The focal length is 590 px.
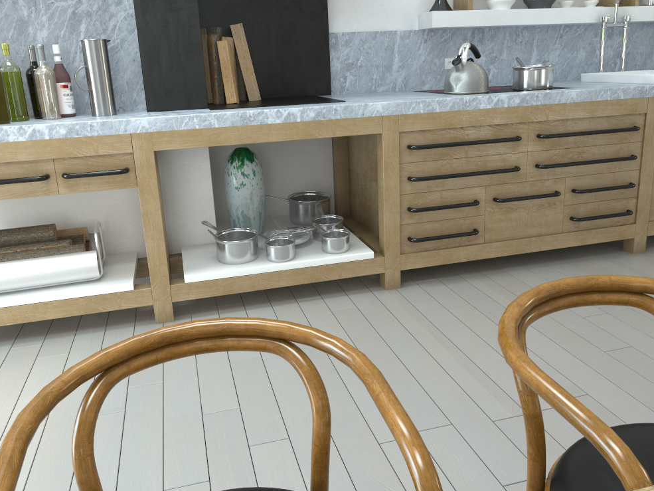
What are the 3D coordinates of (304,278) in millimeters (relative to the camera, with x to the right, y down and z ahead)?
(-112, 165, 2940)

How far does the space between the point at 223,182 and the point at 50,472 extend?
2138 millimetres

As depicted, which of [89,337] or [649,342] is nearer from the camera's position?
[649,342]

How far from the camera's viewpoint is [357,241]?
3184mm

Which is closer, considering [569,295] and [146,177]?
[569,295]

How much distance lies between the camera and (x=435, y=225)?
3.06 m

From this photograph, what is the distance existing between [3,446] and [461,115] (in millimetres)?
2575

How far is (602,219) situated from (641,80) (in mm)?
816

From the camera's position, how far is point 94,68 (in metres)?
2.63

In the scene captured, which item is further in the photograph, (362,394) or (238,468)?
(362,394)

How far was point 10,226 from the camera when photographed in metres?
2.99

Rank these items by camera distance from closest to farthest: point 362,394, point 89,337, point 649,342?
point 362,394 < point 649,342 < point 89,337

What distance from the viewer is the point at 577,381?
7.07 ft

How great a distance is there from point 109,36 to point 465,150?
1848mm

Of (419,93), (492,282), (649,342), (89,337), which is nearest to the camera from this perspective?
(649,342)

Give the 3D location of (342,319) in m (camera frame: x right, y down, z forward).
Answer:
(0.07, 0.34, 2.76)

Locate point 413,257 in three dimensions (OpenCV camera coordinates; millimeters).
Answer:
(450, 62, 3067)

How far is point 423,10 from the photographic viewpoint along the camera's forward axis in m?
3.67

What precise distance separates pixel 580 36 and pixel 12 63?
3.49 m

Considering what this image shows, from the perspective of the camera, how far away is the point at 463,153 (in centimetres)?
299

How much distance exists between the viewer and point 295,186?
149 inches

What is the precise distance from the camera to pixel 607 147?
10.5ft

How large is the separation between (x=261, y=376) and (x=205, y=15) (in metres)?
2.09
